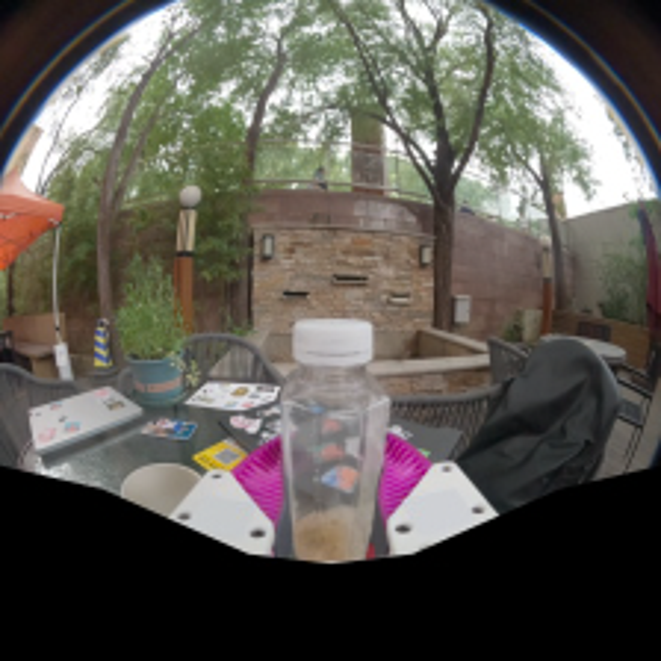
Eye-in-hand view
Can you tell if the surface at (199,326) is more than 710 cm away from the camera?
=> no
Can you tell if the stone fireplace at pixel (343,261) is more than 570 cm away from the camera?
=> no
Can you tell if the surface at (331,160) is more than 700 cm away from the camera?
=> no
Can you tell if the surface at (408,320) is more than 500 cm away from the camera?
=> no
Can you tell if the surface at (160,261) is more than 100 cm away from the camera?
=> yes
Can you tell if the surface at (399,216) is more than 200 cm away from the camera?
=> yes
